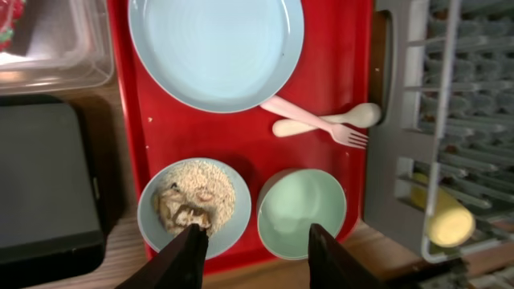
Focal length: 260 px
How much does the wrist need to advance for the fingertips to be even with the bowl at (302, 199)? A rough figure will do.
22 cm forward.
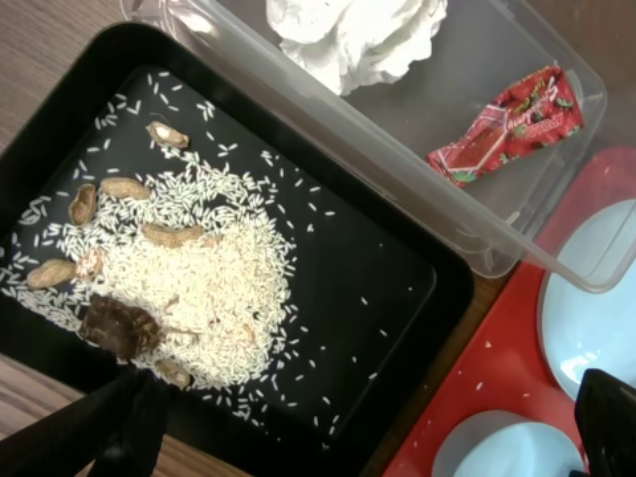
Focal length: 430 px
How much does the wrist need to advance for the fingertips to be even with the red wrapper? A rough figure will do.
26 cm forward.
